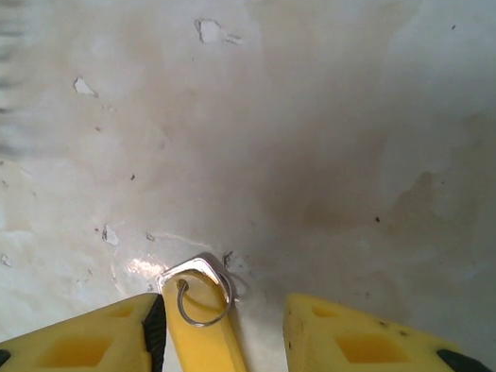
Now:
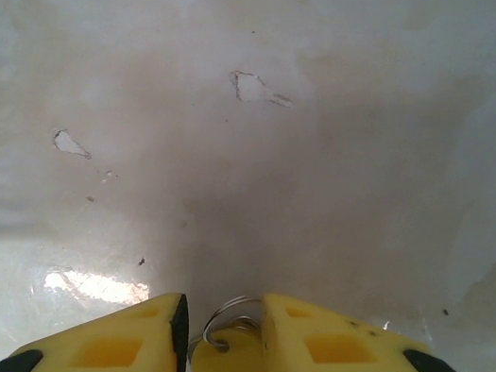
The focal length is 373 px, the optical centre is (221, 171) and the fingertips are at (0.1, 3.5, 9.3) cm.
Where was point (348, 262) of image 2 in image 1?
[290, 176]
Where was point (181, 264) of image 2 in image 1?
[161, 179]
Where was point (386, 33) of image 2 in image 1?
out of view
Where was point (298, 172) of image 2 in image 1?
[248, 99]
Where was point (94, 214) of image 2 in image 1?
[100, 140]
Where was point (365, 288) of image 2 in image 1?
[305, 198]
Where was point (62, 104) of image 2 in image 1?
[79, 56]
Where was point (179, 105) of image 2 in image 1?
[158, 50]
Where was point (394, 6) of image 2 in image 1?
out of view
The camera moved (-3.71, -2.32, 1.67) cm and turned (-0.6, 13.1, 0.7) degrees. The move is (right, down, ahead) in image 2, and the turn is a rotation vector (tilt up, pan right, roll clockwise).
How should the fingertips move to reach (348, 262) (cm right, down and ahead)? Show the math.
In image 1: (290, 176)
Lens distortion: small
With the camera's turn undone = (290, 176) rotated by (0.6, -13.1, -0.7) degrees = (204, 172)
Disparity in x = 204 - 348 = -144 px
Pixels from centre = 204 - 221 = -17 px
Depth = (focal length * move right - pixels from centre * move ahead) / disparity = (373 * (-3.71) - (-17) * 1.67) / (-144) = (-1383.83 - (-28.39)) / (-144) = -1355.44 / (-144) = 9.4 cm
Right of the camera = (x - centre x) * depth / focal length = (348 - 221) * 9.4 / 373 = 3.2 cm
Down from the camera = (y - centre y) * depth / focal length = (262 - 171) * 9.4 / 373 = 2.3 cm
Offset = (right, down, depth) - fingertips = (3.2, 2.3, 9.4) - (0.1, 3.5, 9.3) = (3.1, -1.2, 0.1) cm
Would the fingertips close on that exact spot? maybe
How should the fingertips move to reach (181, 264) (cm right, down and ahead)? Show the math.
In image 1: (161, 179)
Lens distortion: small
With the camera's turn undone = (161, 179) rotated by (0.6, -13.1, -0.7) degrees = (69, 177)
Disparity in x = 69 - 181 = -112 px
Pixels from centre = 69 - 221 = -152 px
Depth = (focal length * move right - pixels from centre * move ahead) / disparity = (373 * (-3.71) - (-152) * 1.67) / (-112) = (-1383.83 - (-253.84)) / (-112) = -1129.99 / (-112) = 10.1 cm
Right of the camera = (x - centre x) * depth / focal length = (181 - 221) * 10.1 / 373 = -1.1 cm
Down from the camera = (y - centre y) * depth / focal length = (264 - 171) * 10.1 / 373 = 2.5 cm
Offset = (right, down, depth) - fingertips = (-1.1, 2.5, 10.1) - (0.1, 3.5, 9.3) = (-1.2, -1.0, 0.8) cm
Would the fingertips close on that exact spot? maybe
